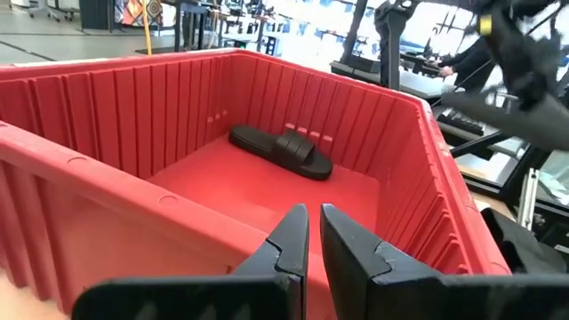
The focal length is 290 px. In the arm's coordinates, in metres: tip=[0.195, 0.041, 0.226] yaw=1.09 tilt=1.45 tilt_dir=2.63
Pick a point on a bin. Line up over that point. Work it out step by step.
Bin: pixel (137, 199)
Going straight down, the gripper lands: below the picture
Error right in the picture ≈ -0.081 m
Error up in the picture ≈ 0.034 m
Picture right, in the arm's axes = (cos(yaw), sin(yaw)) = (cos(1.09), sin(1.09)) = (0.462, 0.887)
Picture up, in the arm's axes = (-sin(yaw), cos(yaw)) = (-0.887, 0.462)
Move = error right · picture right + error up · picture up = -0.081 · (0.462, 0.887) + 0.034 · (-0.887, 0.462) = (-0.068, -0.056) m
Target = tip + move = (0.195, 0.041) + (-0.068, -0.056) = (0.127, -0.015) m
Distance to move = √((-0.068)² + (-0.056)²) = 0.088 m
Lined up to begin with (within 0.02 m)? 0.088 ≥ 0.02, so no
